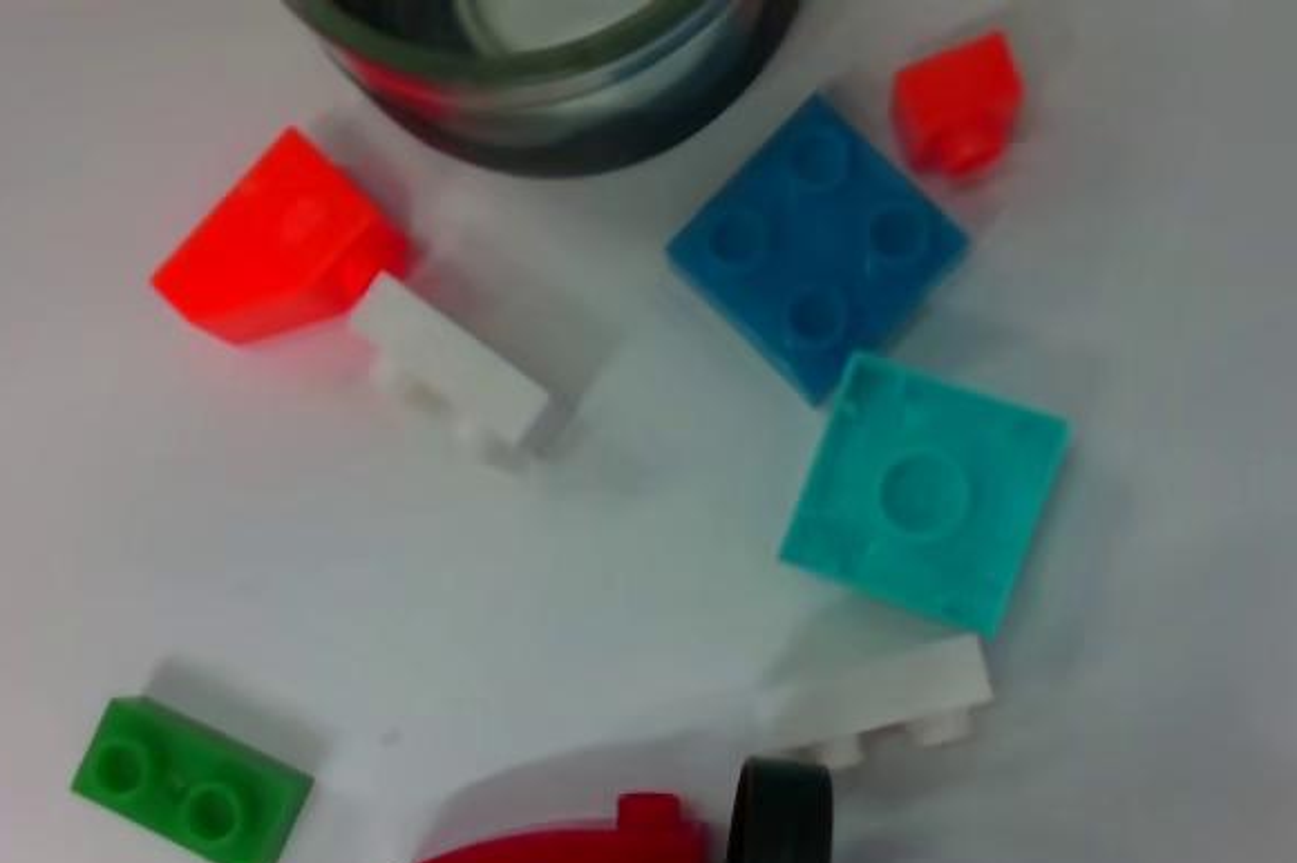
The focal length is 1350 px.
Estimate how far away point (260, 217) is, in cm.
20.1
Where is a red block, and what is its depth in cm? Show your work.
Pixel: (294, 244)
Edges: (213, 332), (357, 189)
Span in pixels = sqrt((357 - 213)^2 + (332 - 189)^2) = 203 px
Physical span: about 3.1 cm
Distance from the camera = focal length * physical span / span in pixels = 1350 * 3.1 / 203 = 20.6 cm
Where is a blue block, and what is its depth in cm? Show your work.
Pixel: (817, 251)
Edges: (740, 329), (895, 171)
Span in pixels = sqrt((895 - 740)^2 + (329 - 171)^2) = 221 px
Physical span: about 3.1 cm
Distance from the camera = focal length * physical span / span in pixels = 1350 * 3.1 / 221 = 18.9 cm
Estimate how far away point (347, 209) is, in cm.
20.0
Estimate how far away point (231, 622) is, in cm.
21.3
